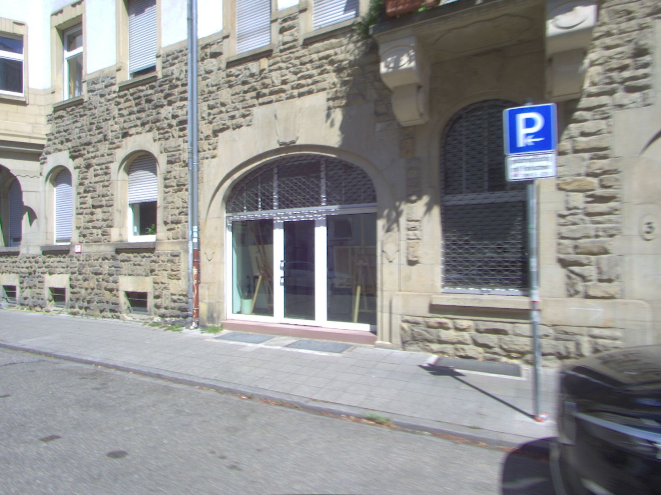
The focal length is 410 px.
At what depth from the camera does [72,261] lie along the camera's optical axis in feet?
34.1

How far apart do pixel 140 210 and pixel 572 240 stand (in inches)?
368

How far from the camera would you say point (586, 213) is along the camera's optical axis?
5.40 metres

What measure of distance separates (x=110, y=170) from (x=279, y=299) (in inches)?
216

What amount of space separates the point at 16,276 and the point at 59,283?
86.9 inches

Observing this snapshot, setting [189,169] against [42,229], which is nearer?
[189,169]

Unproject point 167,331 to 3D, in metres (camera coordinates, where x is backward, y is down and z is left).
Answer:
(-8.12, 1.66, 3.32)

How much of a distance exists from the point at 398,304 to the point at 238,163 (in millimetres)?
4119

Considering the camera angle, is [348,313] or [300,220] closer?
[300,220]

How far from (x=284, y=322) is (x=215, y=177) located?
316 cm

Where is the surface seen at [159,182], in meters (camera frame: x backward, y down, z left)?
(-9.11, -1.42, 3.89)

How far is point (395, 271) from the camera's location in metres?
6.54

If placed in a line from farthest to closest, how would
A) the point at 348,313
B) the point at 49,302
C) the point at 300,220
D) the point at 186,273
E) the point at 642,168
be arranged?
the point at 49,302
the point at 348,313
the point at 186,273
the point at 300,220
the point at 642,168

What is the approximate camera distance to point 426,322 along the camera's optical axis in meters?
6.22

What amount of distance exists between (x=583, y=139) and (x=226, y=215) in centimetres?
626

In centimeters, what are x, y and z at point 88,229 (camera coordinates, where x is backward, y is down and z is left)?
(-1014, -44, 617)

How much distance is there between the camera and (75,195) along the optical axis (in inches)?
411

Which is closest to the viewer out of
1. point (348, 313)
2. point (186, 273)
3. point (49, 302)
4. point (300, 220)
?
point (300, 220)

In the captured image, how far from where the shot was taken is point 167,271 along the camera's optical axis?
8812 millimetres

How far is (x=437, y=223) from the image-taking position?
20.6 feet

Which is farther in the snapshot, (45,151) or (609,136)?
(45,151)

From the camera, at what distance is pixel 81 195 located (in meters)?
10.3

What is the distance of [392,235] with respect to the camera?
259 inches
